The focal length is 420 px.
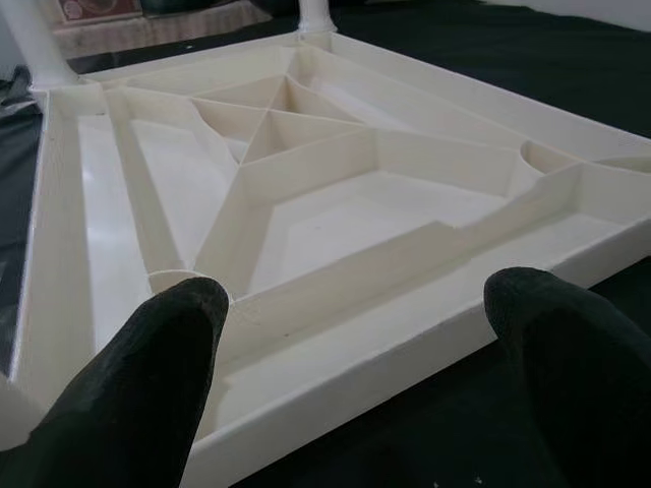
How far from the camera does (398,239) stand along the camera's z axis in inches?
7.22

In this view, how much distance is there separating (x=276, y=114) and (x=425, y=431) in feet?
0.812

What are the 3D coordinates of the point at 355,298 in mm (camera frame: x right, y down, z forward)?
(12, 25, 188)

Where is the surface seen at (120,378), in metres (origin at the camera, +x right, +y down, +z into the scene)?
(-0.031, 0.020, 0.062)

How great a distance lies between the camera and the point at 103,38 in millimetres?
901

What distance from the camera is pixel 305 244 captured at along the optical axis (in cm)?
23.4

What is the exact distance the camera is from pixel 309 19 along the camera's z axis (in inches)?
20.83

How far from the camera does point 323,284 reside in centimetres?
17.7

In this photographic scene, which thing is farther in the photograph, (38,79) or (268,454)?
(38,79)

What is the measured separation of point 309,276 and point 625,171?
6.52 inches

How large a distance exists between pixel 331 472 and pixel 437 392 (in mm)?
48

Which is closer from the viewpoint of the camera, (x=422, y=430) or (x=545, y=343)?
(x=545, y=343)

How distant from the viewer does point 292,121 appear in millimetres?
311

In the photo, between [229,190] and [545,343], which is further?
[229,190]

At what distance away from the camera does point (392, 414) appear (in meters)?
0.150

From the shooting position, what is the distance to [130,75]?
17.33 inches

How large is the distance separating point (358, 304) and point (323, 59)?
344mm

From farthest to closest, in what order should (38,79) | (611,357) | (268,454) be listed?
(38,79) > (268,454) > (611,357)

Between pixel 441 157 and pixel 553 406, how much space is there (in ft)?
0.671

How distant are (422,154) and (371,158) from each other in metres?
0.036

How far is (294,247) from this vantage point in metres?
0.233

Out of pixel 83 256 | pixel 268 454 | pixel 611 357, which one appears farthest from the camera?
pixel 83 256

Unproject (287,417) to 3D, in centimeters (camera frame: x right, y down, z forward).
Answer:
(-1.2, 5.2, 12.3)
